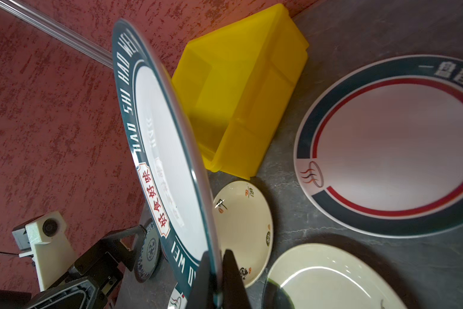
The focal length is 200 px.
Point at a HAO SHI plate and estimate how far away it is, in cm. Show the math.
Location: (399, 147)
Endpoints: (399, 57), (399, 236)
Size in pixels = 236 - 57 = 179 px
True size: about 17.6 cm
Depth = focal length * true size / size in pixels = 200 * 17.6 / 179 = 19.7 cm
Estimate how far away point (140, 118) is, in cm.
17.2
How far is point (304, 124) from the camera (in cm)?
28.7
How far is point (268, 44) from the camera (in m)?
0.279
